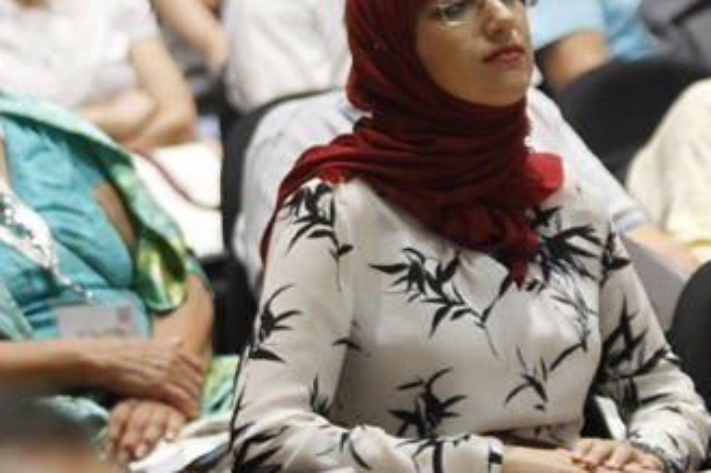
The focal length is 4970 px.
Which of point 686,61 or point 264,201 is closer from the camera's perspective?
point 264,201

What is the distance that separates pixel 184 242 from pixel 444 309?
1.71m

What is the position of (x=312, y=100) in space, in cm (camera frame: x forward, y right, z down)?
(772, -7, -21)

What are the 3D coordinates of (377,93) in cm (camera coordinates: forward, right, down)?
(606, 3, -17)

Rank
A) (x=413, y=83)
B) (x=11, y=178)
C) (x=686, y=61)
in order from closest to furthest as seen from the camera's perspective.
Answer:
(x=413, y=83) → (x=11, y=178) → (x=686, y=61)

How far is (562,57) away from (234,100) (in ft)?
2.36

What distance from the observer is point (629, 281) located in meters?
6.21

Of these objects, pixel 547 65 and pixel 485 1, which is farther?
pixel 547 65

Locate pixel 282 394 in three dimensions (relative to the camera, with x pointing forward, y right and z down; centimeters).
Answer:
(565, -8, 18)

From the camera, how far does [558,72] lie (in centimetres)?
999

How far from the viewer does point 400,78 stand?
605 centimetres

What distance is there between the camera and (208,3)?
1205 cm

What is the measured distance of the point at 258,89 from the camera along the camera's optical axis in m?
9.54

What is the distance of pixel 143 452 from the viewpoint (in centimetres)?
678

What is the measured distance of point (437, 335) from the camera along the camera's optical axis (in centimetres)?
584

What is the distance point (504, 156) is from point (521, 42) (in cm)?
14

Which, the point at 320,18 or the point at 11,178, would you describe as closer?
the point at 11,178

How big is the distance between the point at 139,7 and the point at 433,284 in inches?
167

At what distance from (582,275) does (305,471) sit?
2.27 feet

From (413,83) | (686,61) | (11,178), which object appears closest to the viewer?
(413,83)

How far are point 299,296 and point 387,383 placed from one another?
0.66 feet

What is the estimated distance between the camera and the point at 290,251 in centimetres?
577

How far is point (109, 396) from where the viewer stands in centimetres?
698
